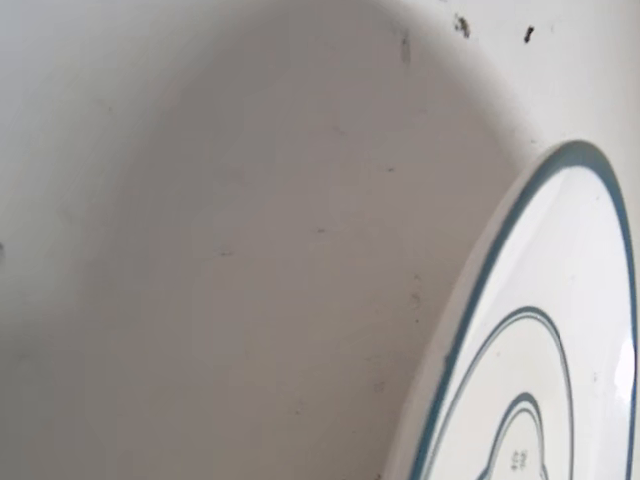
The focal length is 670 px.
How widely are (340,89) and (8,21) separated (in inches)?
2.43

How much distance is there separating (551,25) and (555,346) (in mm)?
87

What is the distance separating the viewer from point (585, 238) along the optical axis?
0.16 m

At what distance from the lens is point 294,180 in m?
0.13

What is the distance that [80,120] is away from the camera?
10.0cm

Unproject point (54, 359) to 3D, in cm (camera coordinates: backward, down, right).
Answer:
(-9.5, 1.6, -3.8)

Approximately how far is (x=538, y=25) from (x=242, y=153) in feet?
0.36

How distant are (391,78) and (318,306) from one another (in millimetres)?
49

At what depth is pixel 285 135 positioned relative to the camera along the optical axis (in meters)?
0.13

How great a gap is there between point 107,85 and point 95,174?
1.2 centimetres

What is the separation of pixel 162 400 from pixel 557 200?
0.09 m

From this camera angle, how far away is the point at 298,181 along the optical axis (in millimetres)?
128

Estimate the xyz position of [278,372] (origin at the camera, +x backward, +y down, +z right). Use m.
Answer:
(-0.124, 0.023, -0.008)

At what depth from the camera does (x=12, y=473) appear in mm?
91

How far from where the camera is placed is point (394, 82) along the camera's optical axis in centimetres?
14.9

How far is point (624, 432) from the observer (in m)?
0.19

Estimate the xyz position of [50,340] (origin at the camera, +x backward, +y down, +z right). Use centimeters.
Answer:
(-9.5, 1.4, -3.8)

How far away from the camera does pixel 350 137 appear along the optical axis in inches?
5.47
